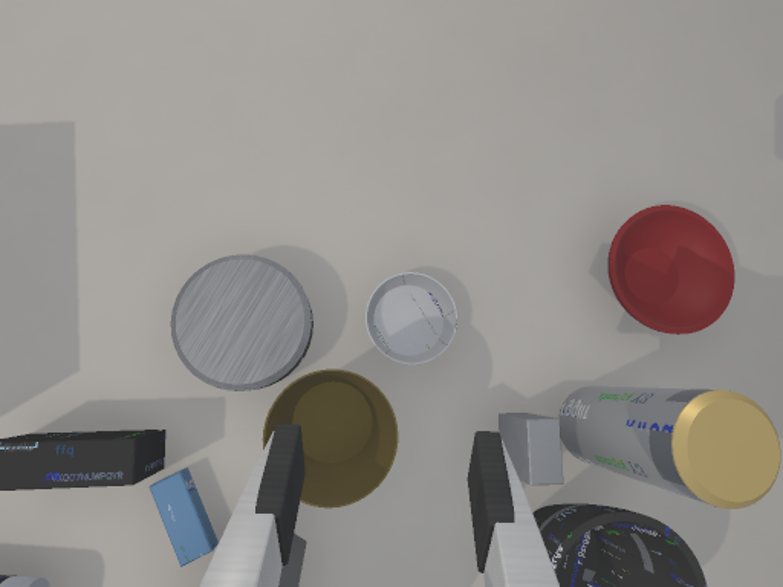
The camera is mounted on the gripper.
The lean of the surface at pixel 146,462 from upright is 0°.
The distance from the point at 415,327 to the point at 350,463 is 99 mm.
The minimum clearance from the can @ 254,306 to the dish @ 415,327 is 34 mm.
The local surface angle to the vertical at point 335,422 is 90°.
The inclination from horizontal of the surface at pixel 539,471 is 1°.
